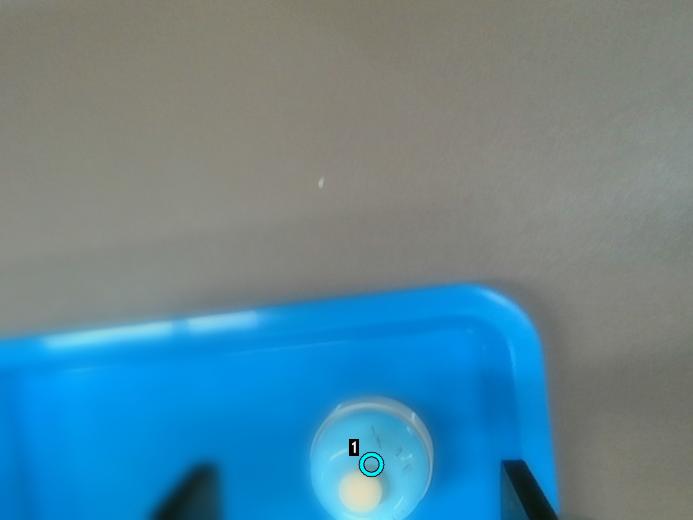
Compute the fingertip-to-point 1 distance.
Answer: roughly 5.7 cm
